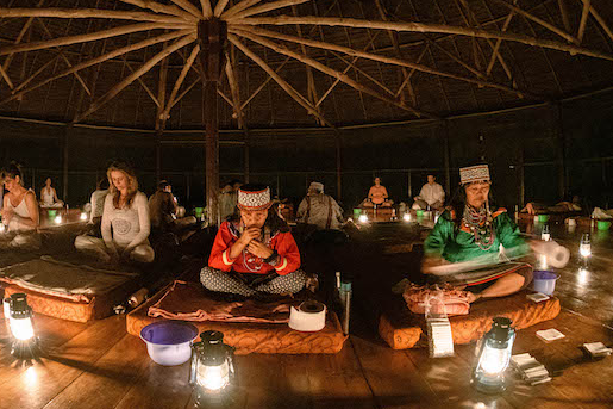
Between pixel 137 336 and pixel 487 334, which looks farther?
pixel 137 336

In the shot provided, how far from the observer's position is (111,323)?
393cm

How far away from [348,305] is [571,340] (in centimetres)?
195

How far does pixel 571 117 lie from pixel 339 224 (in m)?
8.45

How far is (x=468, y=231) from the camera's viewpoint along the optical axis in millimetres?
4552

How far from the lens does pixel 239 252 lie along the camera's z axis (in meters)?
3.89

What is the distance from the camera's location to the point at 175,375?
2.99 metres

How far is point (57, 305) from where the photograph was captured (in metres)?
3.95

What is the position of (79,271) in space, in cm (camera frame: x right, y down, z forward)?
(-267, 77, 448)

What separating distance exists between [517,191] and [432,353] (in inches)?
469

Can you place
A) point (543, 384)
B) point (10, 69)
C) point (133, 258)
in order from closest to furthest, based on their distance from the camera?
point (543, 384) < point (133, 258) < point (10, 69)

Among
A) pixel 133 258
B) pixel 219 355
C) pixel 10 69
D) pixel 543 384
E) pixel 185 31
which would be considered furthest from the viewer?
pixel 10 69

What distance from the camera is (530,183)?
44.2 ft

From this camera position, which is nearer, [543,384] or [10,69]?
[543,384]

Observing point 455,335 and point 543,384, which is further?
point 455,335

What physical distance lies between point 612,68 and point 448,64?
397 centimetres

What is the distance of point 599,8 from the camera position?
386 inches

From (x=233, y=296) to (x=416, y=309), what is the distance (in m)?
1.74

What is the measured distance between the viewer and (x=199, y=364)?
2.56 meters

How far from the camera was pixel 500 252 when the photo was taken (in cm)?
472

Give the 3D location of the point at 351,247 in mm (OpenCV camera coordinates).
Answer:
(767, 735, 7322)

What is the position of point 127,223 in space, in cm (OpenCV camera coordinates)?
(-244, 25, 523)

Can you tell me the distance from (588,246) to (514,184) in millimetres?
7787
